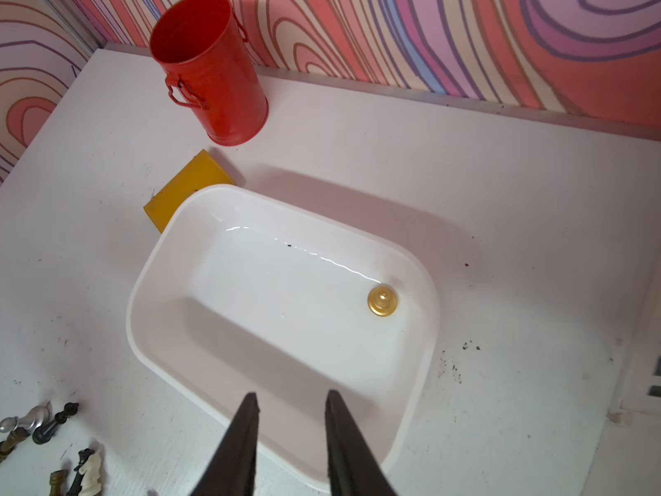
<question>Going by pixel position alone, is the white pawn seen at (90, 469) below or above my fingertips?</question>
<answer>In the image, the white pawn seen at (90, 469) is below the fingertips.</answer>
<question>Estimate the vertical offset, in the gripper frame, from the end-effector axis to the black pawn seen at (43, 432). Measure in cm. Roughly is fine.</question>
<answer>Go 21 cm down.</answer>
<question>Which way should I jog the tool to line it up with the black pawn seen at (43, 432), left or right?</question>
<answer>Looks like left.</answer>
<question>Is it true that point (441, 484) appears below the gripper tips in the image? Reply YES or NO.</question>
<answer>YES.</answer>
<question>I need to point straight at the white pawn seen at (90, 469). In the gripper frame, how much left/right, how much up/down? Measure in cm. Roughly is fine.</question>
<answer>Move the gripper 20 cm left and 22 cm down.</answer>
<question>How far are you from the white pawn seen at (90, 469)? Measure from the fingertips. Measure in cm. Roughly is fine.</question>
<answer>Roughly 31 cm.</answer>
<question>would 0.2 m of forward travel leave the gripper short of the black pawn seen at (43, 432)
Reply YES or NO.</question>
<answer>NO.</answer>
